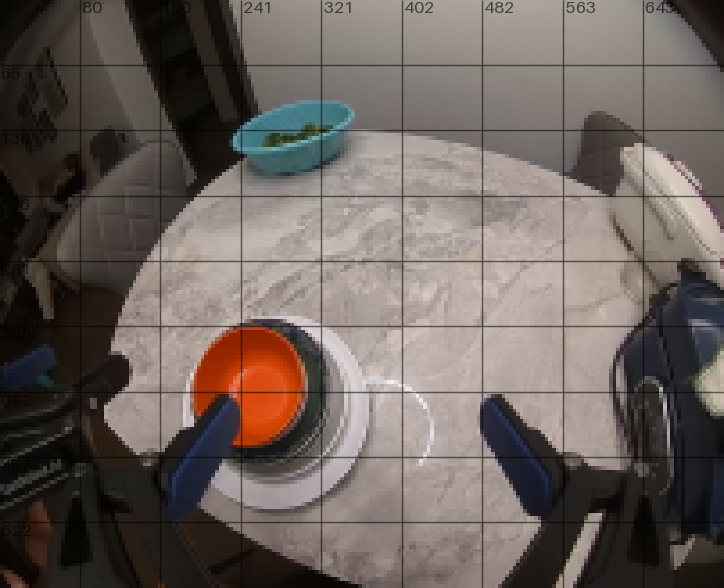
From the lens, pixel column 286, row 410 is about 251 millimetres away.
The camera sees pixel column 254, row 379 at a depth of 272 millimetres.
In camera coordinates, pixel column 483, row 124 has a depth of 850 millimetres.
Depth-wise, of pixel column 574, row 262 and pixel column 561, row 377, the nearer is pixel column 561, row 377.
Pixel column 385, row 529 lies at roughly 224 millimetres from the camera.
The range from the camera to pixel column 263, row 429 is 241 millimetres.
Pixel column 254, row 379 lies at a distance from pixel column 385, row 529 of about 209 millimetres.
